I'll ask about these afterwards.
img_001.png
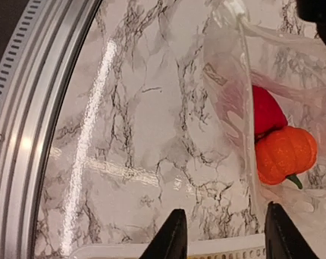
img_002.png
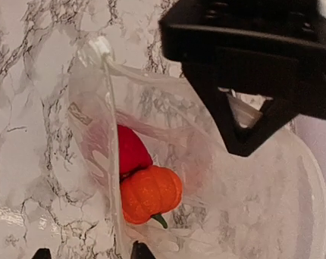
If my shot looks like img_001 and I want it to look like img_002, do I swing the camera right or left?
Right.
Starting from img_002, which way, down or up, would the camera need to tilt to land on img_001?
Down.
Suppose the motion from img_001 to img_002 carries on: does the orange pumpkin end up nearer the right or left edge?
Left.
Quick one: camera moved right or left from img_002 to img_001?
Left.
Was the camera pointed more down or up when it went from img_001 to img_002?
Up.
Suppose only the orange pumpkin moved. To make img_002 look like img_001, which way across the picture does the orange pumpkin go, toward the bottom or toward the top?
Toward the top.
